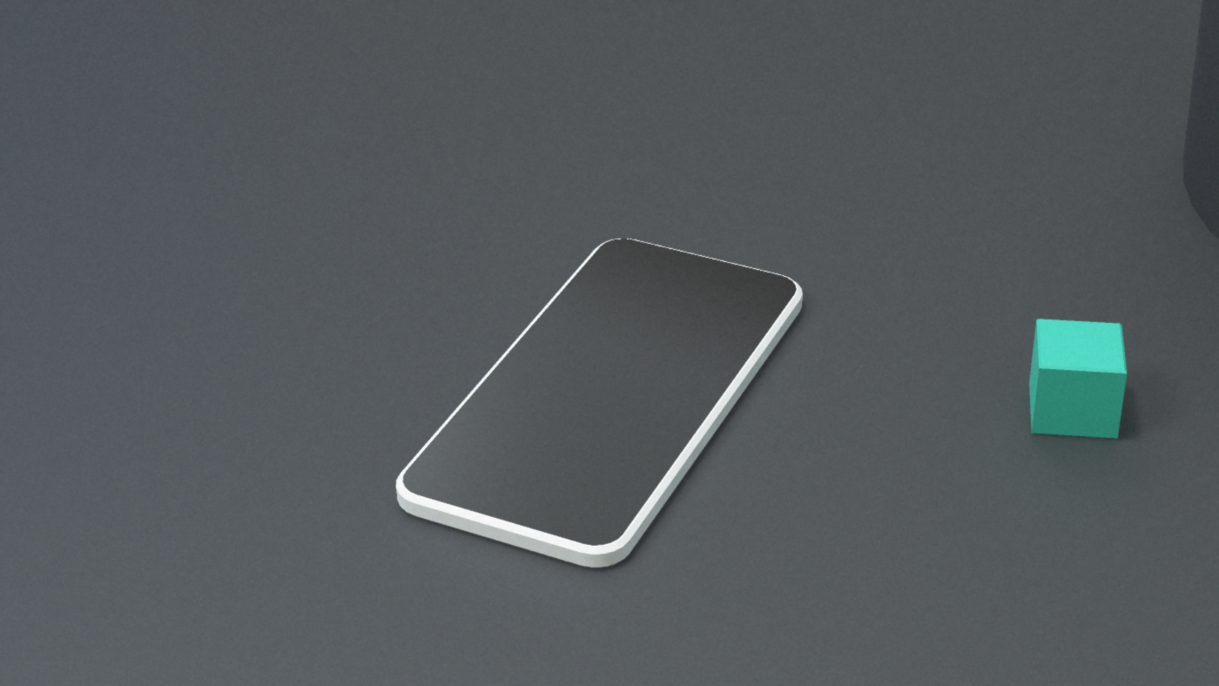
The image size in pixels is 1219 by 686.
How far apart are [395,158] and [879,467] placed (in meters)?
0.25

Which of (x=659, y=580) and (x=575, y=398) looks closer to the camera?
(x=659, y=580)

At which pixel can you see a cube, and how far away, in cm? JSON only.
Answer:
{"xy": [1077, 379], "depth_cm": 69.6}

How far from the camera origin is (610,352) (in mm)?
737

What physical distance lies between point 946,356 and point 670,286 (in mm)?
96

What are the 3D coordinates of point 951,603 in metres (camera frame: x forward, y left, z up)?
(0.647, -0.098, -0.075)

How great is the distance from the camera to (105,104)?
89.4 cm

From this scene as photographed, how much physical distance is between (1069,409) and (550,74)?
0.29 meters

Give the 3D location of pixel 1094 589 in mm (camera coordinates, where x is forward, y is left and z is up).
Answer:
(651, -139, -71)

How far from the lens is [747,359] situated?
0.73 meters

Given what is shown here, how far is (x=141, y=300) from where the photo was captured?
0.78 meters

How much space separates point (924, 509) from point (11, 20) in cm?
48.0

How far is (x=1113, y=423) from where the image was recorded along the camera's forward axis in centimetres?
70.4

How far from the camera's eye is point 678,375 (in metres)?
0.72

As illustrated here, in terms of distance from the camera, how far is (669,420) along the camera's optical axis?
27.80 inches

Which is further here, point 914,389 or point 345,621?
point 914,389

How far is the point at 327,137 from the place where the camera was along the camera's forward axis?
2.854 feet

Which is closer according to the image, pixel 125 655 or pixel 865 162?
pixel 125 655
